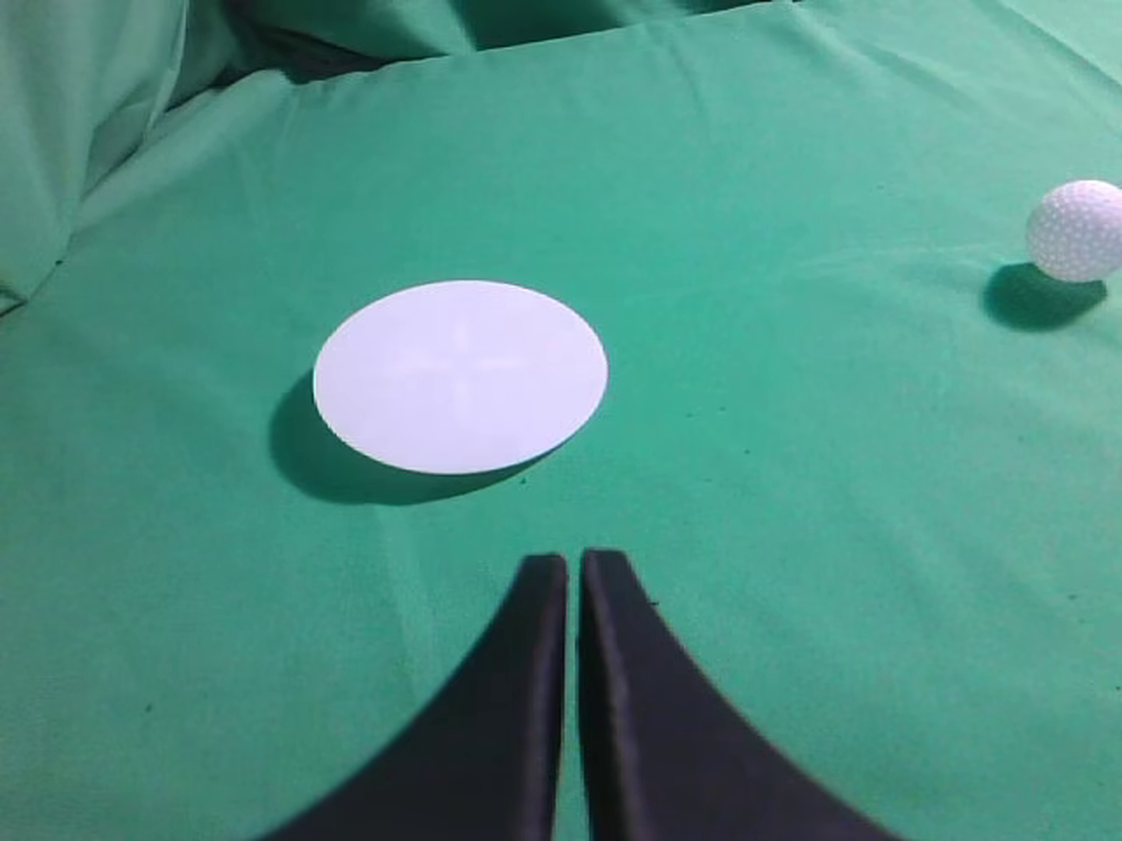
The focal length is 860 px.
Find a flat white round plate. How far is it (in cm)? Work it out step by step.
Position in the image: (463, 374)
Edges: (314, 377), (607, 377)
Size in the image = 607 - 314 = 293 px
True size ~ 11.9 cm
Distance from the camera = focal length * true size / size in the image = 860 * 11.9 / 293 = 34.9 cm
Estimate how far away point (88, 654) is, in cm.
27.6
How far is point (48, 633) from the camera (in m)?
0.285
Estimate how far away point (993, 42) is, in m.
0.554
